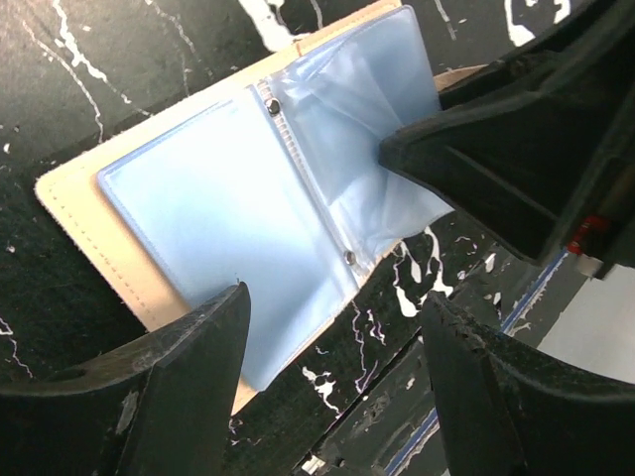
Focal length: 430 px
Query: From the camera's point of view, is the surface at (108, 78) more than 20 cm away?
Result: no
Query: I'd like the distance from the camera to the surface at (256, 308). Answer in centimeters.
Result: 16.3
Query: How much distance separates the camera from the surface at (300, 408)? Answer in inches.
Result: 8.3
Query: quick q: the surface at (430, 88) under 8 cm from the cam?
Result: no
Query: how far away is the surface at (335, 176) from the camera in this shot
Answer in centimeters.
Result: 17.8
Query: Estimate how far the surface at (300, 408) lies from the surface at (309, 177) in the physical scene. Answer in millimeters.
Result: 115
